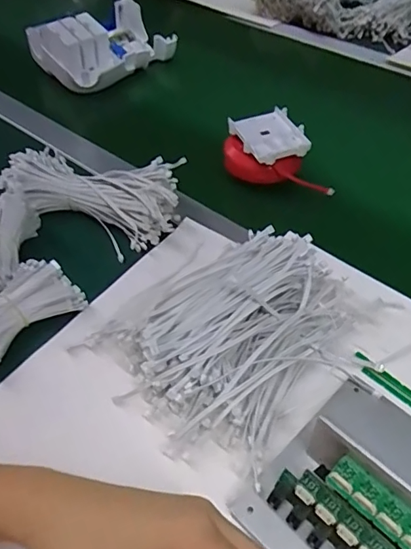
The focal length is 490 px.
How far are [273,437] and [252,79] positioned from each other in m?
0.787

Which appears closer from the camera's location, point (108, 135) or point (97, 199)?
point (97, 199)

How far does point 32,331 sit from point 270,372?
0.207m

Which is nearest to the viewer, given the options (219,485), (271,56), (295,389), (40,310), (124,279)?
(219,485)

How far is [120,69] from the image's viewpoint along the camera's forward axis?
711mm

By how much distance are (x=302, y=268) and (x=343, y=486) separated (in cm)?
18.6

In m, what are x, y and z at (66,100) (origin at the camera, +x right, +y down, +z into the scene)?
(-0.217, -0.272, 0.771)

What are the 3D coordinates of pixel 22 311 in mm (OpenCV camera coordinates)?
(-156, 32, 418)

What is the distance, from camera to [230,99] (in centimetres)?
96.8

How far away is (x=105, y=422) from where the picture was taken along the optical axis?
1.239 ft

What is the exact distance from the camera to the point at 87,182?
0.509 meters

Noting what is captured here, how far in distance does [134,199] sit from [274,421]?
247 millimetres

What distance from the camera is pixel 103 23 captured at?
0.777 m

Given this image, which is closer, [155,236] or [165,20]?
[155,236]

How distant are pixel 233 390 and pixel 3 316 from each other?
0.200 meters

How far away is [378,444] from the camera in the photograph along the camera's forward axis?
1.142 feet

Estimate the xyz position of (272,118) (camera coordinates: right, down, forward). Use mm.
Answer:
(75, -175, 555)

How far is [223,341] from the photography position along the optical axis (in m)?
0.375

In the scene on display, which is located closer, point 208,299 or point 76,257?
point 208,299

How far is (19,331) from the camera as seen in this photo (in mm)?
413

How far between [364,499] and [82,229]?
0.366 metres

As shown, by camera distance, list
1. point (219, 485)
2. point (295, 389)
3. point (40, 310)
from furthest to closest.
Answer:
point (40, 310)
point (295, 389)
point (219, 485)

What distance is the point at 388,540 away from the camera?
0.913ft
